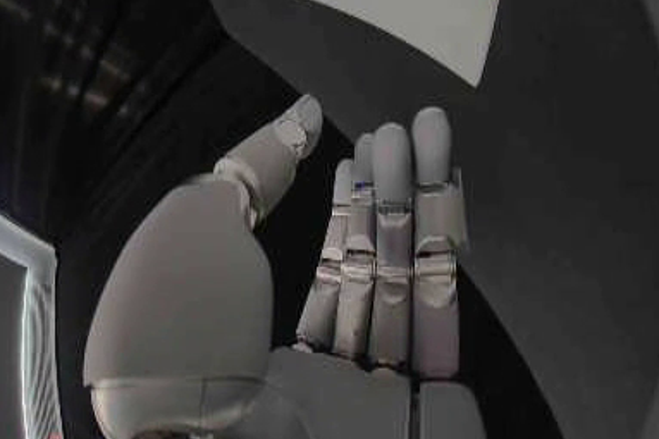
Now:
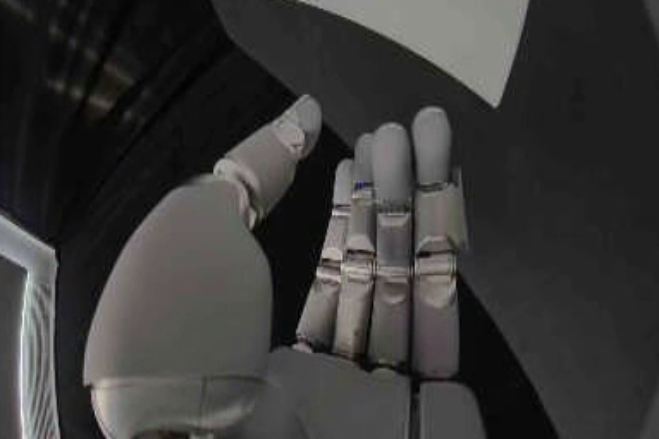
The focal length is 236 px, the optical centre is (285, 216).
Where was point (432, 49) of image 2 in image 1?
[417, 35]
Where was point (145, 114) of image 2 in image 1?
[142, 110]
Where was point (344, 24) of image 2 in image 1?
[336, 15]
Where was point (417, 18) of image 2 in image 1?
[401, 6]
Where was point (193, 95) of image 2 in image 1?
[190, 90]
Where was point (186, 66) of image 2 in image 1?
[183, 61]
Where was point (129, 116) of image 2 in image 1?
[126, 111]
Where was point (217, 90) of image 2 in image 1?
[214, 84]
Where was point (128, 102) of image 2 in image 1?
[124, 98]
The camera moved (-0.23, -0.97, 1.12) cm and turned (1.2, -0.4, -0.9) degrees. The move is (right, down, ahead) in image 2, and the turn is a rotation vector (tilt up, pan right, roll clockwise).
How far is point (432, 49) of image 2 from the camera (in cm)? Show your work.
Same point in image 1: (417, 35)
Lens distortion: too large to triangulate
Estimated depth ≈ 12.9 cm
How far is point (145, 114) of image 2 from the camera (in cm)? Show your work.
Same point in image 1: (142, 110)
Lens distortion: too large to triangulate
Estimated depth ≈ 150.0 cm
